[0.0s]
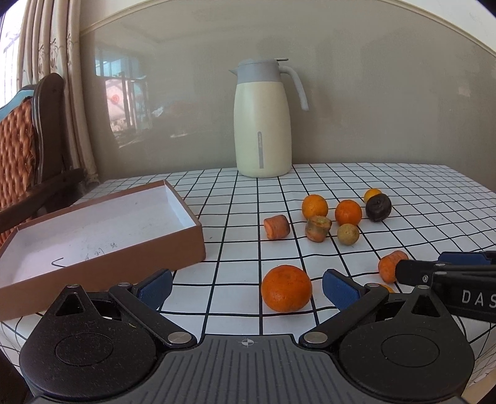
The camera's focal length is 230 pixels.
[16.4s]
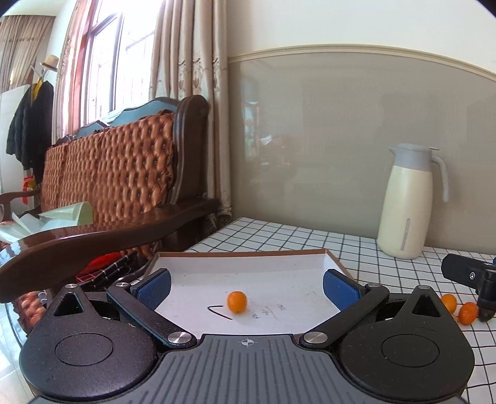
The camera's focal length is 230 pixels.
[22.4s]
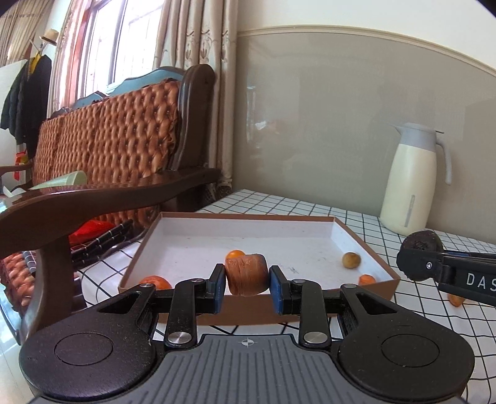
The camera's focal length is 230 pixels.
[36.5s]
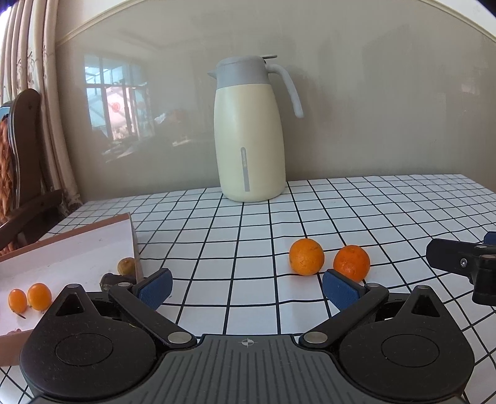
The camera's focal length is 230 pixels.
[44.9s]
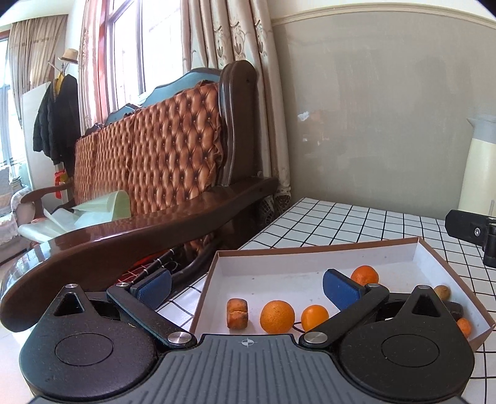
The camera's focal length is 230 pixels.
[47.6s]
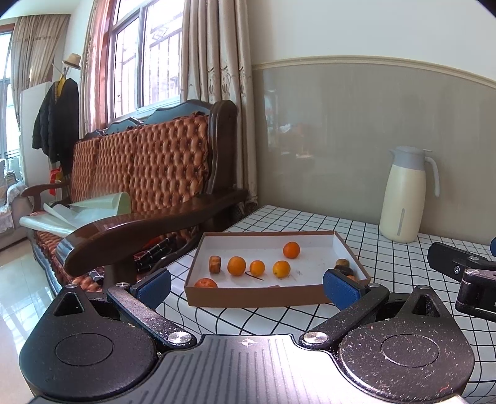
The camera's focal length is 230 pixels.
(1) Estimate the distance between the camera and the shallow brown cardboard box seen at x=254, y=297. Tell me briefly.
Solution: About 36.9 cm.
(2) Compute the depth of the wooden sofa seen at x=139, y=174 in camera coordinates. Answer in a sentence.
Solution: Its depth is about 96.6 cm.
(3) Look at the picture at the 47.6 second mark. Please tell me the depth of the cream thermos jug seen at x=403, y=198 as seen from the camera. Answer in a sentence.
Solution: I'd estimate 53.1 cm.
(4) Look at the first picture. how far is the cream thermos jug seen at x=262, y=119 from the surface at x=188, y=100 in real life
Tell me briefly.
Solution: Around 25.0 cm.
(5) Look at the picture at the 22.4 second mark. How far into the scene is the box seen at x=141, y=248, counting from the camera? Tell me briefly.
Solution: Roughly 28.1 cm.
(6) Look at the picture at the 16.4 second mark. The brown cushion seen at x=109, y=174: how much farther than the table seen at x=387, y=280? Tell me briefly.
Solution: By about 38.7 cm.
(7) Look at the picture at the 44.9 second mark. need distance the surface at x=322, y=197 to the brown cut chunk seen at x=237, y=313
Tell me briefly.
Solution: Around 49.6 cm.
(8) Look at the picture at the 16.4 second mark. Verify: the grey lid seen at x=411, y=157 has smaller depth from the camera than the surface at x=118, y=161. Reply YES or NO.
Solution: YES
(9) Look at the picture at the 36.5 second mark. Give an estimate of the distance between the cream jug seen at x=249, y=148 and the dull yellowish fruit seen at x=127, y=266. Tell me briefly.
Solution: roughly 26.8 cm
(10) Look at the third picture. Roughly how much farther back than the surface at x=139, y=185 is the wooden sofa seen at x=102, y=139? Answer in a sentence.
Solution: It's 29.6 cm farther away.
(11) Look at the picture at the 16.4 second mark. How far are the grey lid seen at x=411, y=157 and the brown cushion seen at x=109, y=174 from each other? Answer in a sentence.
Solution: The distance is about 98.1 cm.
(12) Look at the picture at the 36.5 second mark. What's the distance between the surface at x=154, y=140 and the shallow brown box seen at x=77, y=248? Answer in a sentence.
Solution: The distance is about 33.5 cm.
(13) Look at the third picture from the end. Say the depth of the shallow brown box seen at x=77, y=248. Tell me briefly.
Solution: About 29.7 cm.
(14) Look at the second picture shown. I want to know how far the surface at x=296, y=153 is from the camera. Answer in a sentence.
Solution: The camera is 66.8 cm from the surface at x=296, y=153.
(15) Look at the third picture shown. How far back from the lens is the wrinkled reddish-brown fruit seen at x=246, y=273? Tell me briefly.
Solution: 13.6 cm, roughly.
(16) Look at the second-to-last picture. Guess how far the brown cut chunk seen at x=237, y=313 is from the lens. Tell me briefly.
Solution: Maybe 23.8 cm.
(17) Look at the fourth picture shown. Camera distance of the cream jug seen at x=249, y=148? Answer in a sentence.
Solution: I'd estimate 38.7 cm.
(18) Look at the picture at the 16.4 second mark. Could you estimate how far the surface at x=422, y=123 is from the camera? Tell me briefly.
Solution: 46.8 cm.
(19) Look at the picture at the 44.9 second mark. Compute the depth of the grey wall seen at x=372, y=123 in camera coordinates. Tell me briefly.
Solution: About 49.5 cm.
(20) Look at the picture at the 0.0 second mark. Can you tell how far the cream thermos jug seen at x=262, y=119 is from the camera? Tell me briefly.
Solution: Estimated at 45.6 cm.
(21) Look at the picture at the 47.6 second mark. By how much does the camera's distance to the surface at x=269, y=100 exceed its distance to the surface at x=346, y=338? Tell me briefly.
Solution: Roughly 73.8 cm.
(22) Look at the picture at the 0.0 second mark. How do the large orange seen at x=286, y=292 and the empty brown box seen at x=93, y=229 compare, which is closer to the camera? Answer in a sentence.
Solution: The large orange is closer to the camera.
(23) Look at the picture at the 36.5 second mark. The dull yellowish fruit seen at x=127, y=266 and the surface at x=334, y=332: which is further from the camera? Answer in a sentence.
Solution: It's the dull yellowish fruit seen at x=127, y=266.
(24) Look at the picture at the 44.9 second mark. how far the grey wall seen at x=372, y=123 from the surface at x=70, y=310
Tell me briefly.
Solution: Just about 63.6 cm.
